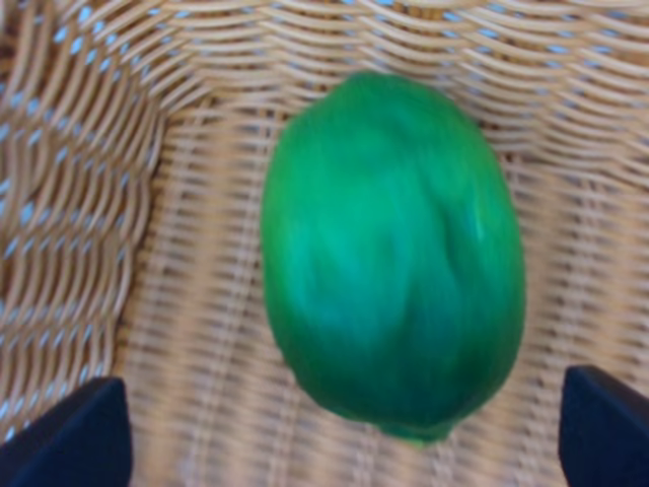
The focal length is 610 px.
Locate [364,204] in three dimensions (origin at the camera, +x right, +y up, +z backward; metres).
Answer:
(0.009, 0.009, -0.130)

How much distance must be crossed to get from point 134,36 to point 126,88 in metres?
0.016

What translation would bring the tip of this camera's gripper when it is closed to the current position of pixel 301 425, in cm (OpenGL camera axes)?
(-1.1, -2.5, -7.1)

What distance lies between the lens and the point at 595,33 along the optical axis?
0.460 ft

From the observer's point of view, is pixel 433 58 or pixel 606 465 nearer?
pixel 606 465

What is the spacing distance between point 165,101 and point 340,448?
119 mm

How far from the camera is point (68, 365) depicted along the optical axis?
174mm

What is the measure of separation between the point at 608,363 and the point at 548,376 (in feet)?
0.057

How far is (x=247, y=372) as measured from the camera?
0.190m

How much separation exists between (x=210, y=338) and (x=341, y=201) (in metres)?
0.080

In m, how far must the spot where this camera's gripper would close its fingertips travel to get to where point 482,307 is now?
0.036

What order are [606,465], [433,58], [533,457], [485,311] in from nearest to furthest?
[606,465]
[485,311]
[433,58]
[533,457]

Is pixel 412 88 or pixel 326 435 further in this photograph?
pixel 326 435

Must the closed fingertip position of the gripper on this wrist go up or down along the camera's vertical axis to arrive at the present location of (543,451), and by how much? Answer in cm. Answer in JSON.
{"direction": "down", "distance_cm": 3.1}

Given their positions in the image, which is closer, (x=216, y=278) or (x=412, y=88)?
(x=412, y=88)

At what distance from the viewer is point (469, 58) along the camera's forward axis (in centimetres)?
15.4

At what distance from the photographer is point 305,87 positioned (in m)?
0.177

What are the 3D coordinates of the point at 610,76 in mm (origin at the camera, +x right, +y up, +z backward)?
(70, 42, -151)

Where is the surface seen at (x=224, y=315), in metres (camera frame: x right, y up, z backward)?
(-0.031, -0.021, -0.190)

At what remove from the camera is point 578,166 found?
0.181m

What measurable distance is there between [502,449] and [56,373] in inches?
5.17

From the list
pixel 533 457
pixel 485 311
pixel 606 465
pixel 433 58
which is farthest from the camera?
pixel 533 457

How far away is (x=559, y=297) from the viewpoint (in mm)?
183

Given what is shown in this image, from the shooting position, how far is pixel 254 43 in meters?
0.165

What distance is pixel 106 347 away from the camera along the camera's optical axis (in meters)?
0.187

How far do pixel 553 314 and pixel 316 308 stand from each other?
0.087 m

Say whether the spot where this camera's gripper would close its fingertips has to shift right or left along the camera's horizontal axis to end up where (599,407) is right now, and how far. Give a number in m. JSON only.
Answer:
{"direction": "right", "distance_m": 0.041}
